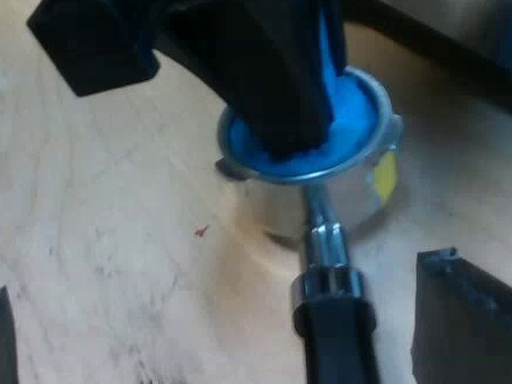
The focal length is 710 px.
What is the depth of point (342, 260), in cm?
22.7
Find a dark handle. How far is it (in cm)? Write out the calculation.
Pixel: (334, 326)
Endpoints: (308, 370), (375, 361)
Apparent span = sqrt((375 - 308)^2 + (370 - 361)^2) = 68 px
Real span: about 2.0 cm
Depth = focal length * real span / apparent span = 710 * 2.0 / 68 = 20.9 cm
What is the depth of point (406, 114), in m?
0.289
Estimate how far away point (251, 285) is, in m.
0.252
